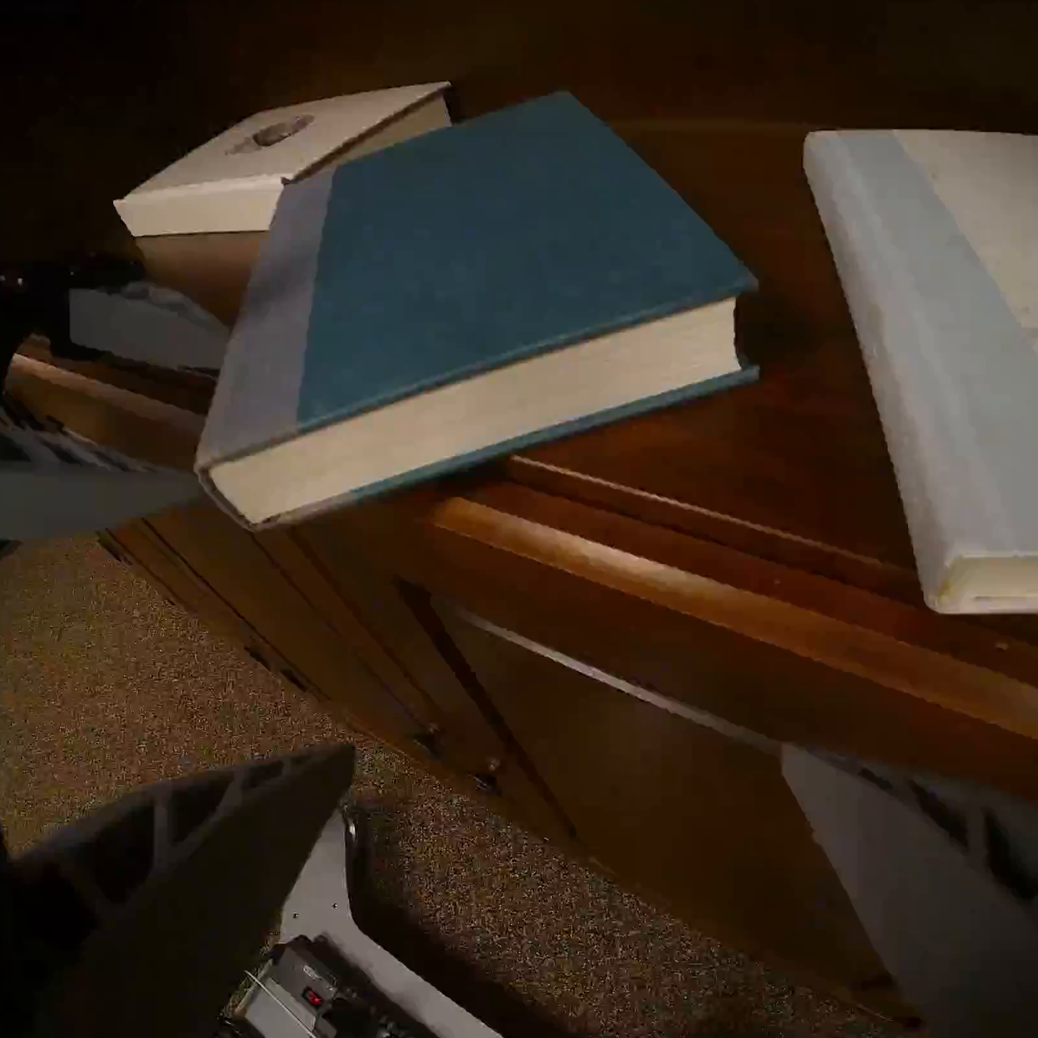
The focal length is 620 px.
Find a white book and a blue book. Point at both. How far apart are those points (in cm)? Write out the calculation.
White book: at (227, 184), depth ≈ 35.1 cm
Blue book: at (490, 286), depth ≈ 18.3 cm
Difference in the image plane ≈ 25.0 cm
Depth difference = 35.1 − 18.3 = 16.8 cm
Straight-line distance = √(difference in the image plane² + depth difference²) = √(25.0² + 16.8²) = 30.1 cm
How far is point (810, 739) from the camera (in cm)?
17.7
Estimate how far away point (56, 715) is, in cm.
116.5
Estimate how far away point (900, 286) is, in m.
0.17
